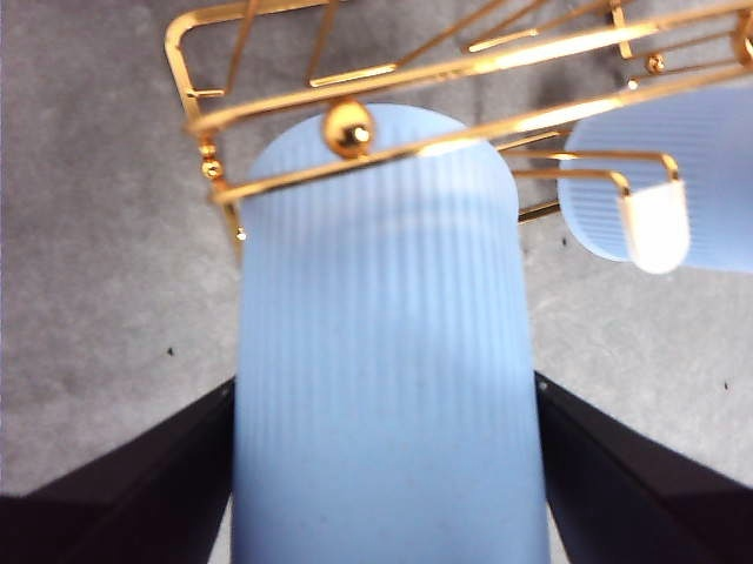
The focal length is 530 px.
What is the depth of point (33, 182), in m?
0.230
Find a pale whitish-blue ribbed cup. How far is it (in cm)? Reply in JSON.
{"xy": [388, 425], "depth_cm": 8.7}
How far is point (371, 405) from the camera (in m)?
0.088
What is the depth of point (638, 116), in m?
0.228
